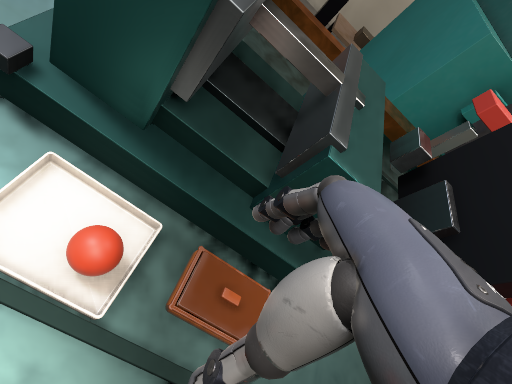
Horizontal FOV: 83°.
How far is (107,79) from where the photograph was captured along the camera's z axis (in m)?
0.34

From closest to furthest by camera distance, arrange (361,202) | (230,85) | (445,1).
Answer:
(361,202), (230,85), (445,1)

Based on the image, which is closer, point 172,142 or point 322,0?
point 172,142

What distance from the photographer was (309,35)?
799mm

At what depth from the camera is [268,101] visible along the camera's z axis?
481mm

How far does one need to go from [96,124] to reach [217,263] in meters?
0.23

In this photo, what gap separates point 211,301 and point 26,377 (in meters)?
0.19

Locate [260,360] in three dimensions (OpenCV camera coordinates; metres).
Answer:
(0.002, 0.064, 0.111)

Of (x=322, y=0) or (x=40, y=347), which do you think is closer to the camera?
(x=40, y=347)

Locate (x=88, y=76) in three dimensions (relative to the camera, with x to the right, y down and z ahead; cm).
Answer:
(-19.8, -13.7, 34.5)

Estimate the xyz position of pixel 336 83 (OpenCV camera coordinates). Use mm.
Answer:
(110, -148, 398)

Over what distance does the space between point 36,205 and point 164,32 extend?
0.24 meters

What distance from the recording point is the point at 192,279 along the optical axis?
0.37m

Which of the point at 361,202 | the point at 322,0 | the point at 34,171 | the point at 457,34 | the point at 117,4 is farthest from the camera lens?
the point at 322,0

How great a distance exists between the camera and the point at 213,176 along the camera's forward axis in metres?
0.42

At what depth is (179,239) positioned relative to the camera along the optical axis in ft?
1.37

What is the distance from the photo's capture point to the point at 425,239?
0.09m

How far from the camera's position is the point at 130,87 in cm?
33.8

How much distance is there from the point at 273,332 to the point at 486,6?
1923mm

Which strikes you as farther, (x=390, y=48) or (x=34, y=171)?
(x=390, y=48)

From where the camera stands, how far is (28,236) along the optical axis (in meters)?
0.32

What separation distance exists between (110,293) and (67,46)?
0.28m

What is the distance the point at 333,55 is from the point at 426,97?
0.57m
